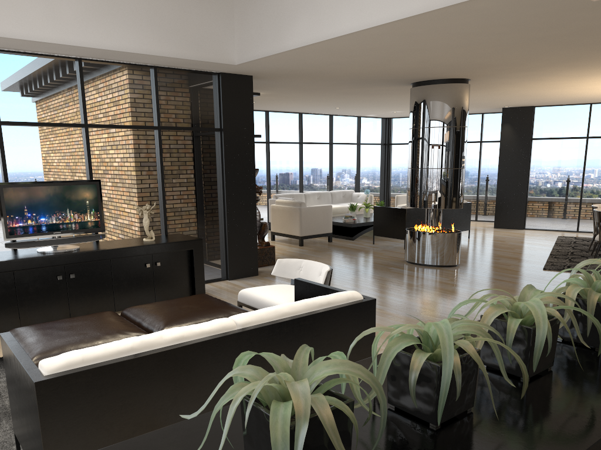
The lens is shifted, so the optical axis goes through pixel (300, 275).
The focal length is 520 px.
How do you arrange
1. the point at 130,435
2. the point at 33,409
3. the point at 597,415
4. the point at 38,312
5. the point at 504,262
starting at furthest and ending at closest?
the point at 504,262
the point at 38,312
the point at 130,435
the point at 33,409
the point at 597,415

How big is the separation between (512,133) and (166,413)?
11.3 m

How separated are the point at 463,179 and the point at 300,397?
7457mm

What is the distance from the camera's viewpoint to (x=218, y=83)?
6661 millimetres

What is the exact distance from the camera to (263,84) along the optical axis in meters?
7.74

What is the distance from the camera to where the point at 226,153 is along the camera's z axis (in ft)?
22.5

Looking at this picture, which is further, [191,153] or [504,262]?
[504,262]

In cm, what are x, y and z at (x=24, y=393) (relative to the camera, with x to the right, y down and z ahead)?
(-127, 55, 238)

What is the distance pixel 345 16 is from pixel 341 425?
4.55 meters

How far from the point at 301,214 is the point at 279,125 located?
3339 millimetres

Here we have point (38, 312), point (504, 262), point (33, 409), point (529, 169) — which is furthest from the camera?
point (529, 169)

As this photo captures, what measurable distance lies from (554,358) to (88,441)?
1945mm

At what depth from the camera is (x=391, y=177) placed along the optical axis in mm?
14614

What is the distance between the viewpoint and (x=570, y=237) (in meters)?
10.6

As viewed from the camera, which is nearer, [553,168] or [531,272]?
[531,272]

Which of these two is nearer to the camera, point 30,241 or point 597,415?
point 597,415

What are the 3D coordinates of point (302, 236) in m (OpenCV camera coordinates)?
(0.04, -0.73, 9.95)

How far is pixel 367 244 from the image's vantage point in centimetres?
1018

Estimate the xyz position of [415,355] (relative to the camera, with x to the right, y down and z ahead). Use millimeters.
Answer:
(244, 172, 1103)

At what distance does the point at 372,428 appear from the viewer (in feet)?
3.66

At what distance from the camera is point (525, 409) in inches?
46.9

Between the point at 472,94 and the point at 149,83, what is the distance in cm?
582

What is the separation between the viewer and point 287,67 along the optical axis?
633 cm
